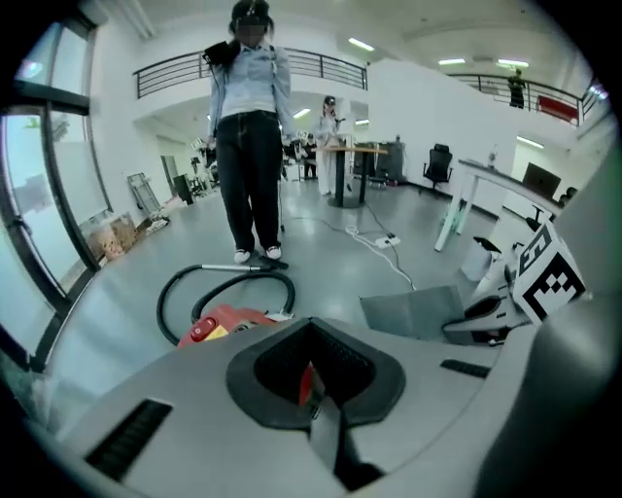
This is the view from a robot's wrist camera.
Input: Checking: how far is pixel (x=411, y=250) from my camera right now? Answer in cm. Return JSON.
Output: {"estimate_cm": 111.9}
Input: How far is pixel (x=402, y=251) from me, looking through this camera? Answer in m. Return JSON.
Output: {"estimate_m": 1.112}
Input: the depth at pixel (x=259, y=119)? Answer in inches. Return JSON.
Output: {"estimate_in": 25.6}
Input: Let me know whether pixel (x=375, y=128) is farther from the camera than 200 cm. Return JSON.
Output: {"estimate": true}
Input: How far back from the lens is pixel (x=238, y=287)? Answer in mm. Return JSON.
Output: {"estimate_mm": 852}
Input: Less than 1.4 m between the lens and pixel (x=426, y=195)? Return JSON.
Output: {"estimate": false}
